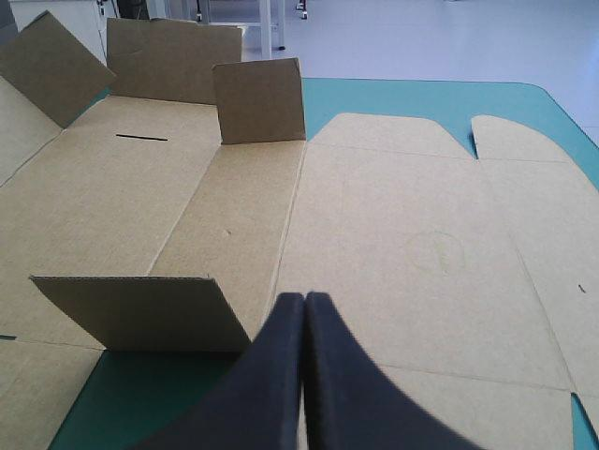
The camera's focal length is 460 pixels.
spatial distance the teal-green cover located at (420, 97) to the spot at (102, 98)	424 millimeters
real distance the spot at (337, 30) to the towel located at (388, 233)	Not in view
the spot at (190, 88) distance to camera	590 millimeters
